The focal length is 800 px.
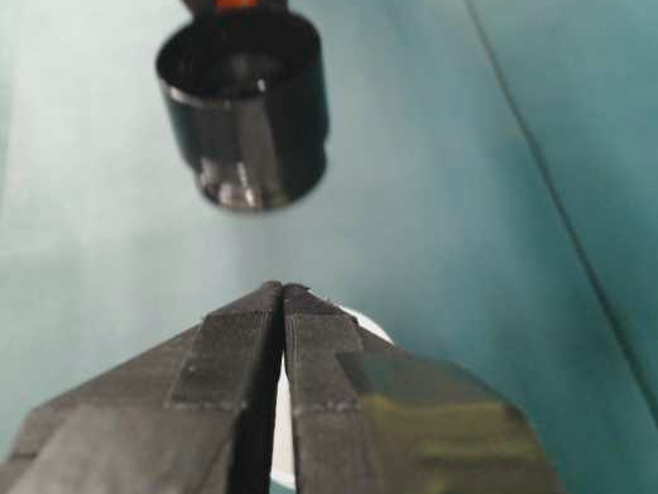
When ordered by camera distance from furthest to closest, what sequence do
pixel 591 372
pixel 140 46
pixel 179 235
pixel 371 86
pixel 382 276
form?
pixel 140 46
pixel 371 86
pixel 179 235
pixel 382 276
pixel 591 372

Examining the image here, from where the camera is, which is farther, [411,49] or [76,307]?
[411,49]

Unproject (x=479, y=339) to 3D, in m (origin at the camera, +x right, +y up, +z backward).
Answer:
(0.076, -0.047, -0.399)

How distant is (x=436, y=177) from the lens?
475 millimetres

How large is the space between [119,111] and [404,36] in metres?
0.206

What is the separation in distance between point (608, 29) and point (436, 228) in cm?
20.5

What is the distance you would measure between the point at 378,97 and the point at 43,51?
276mm

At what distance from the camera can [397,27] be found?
0.572 meters

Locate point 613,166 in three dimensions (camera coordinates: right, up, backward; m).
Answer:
(0.164, 0.047, -0.462)

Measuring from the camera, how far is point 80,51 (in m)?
0.613

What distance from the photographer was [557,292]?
0.411 meters

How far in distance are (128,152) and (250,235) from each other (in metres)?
0.123

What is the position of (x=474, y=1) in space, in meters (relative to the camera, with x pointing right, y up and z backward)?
(0.104, 0.175, -0.578)

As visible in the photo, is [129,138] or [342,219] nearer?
[342,219]

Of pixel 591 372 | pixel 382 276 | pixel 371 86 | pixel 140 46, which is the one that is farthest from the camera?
pixel 140 46

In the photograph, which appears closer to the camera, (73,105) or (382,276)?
(382,276)

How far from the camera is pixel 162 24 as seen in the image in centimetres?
61.7

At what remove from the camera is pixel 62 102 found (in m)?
0.575

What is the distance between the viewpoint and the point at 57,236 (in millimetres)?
490

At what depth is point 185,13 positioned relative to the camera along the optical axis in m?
0.623

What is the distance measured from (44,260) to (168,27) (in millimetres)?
227

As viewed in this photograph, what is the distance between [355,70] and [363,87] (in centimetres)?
2.0

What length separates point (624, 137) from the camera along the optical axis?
475 mm
